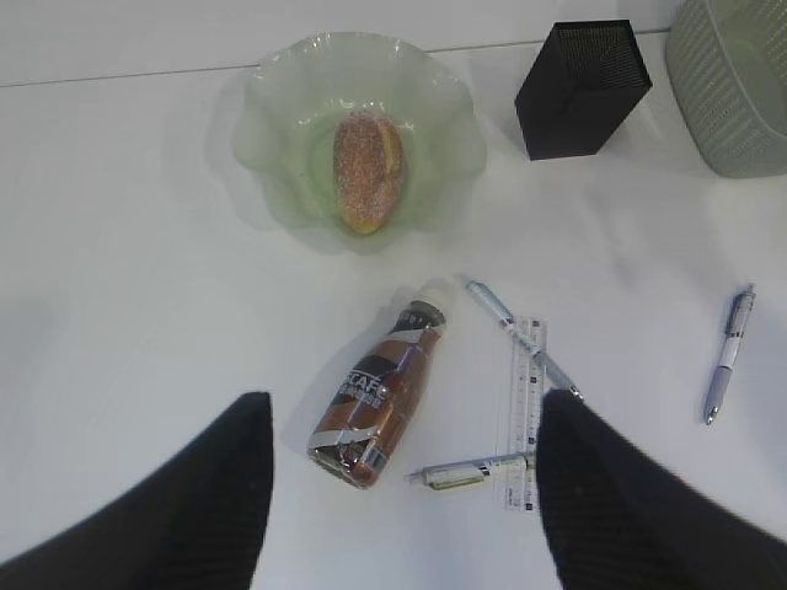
The bread near column 367, row 144 — real length? A rough figure will do. Reply in plain English.
The longest visible dimension of the bread near column 367, row 144 is 108 mm.
What would you say the width of the bread near column 367, row 144 is? A rough figure will do. Reply in plain English.
The real width of the bread near column 367, row 144 is roughly 58 mm.
What is the Euclidean distance between the pen holder near column 588, row 79 and the bread near column 367, row 144? A rough figure will do. Reply in plain English.
Measured in 3D, the distance from the pen holder near column 588, row 79 to the bread near column 367, row 144 is 193 mm.
